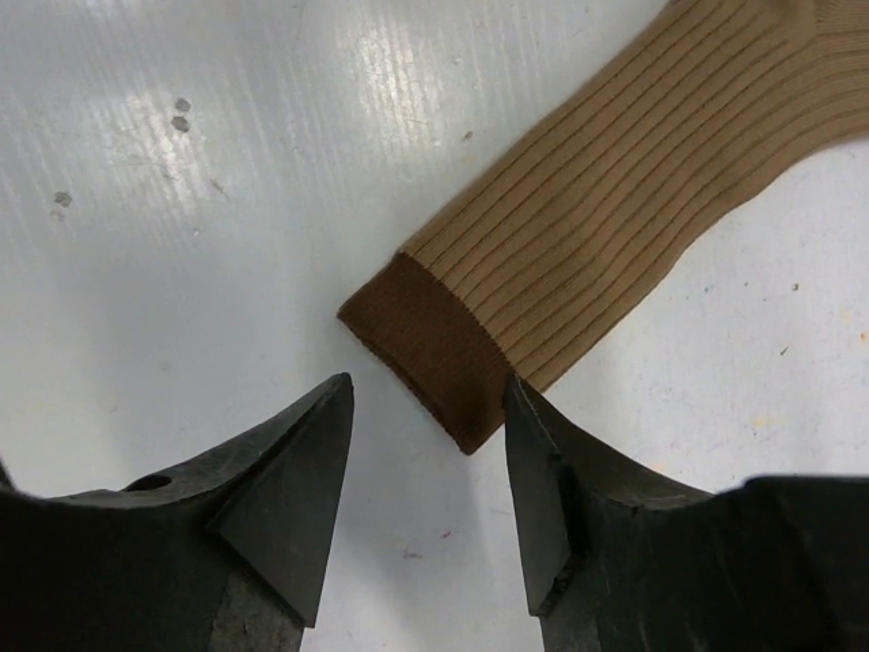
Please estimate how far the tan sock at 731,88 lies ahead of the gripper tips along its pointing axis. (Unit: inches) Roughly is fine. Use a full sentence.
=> Along the gripper's pointing direction, the tan sock at 731,88 lies ahead of the fingertips by 4 in.
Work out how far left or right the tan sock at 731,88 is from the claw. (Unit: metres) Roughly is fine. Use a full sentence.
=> Seen from the wrist camera, the tan sock at 731,88 is offset from the fingertips by 0.10 m to the right.
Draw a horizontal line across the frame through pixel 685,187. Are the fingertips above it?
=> No.
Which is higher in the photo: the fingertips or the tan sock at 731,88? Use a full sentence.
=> The tan sock at 731,88 is higher in the photo.
